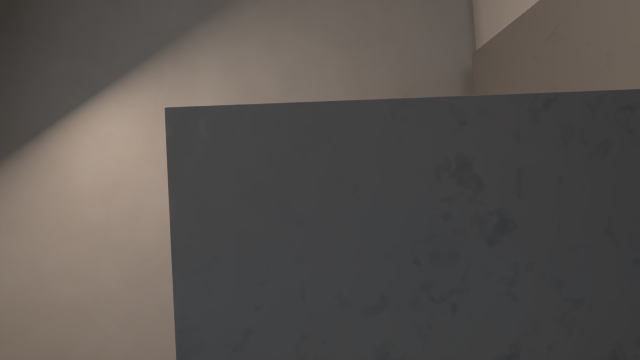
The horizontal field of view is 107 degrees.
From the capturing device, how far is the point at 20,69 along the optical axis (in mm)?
990

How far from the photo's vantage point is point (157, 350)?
0.991 metres

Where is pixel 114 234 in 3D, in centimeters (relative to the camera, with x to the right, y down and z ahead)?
(-85.6, 22.7, 99.4)

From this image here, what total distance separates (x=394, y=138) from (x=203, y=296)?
33.6cm

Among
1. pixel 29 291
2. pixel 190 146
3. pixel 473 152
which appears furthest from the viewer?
pixel 29 291

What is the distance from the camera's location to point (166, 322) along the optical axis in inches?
39.24

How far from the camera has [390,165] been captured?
33.6 cm

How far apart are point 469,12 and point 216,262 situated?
1475mm

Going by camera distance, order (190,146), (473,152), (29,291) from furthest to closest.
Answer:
(29,291)
(473,152)
(190,146)

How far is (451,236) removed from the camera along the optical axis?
1.112 ft

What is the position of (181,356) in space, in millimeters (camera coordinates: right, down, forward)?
(-180, 230, 311)

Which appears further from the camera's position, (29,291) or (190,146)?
(29,291)

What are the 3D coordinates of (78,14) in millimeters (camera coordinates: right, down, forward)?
(-1023, -701, 1011)

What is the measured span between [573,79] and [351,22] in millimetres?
830

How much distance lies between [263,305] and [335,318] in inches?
3.90

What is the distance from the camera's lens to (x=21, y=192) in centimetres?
97.6

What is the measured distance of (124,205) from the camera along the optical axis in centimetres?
100.0

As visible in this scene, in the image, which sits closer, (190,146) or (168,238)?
(190,146)

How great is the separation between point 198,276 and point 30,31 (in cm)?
145.8

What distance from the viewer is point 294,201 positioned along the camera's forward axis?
0.326 metres

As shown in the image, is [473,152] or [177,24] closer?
[473,152]

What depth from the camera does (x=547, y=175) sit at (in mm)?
351

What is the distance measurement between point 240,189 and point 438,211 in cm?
27.8
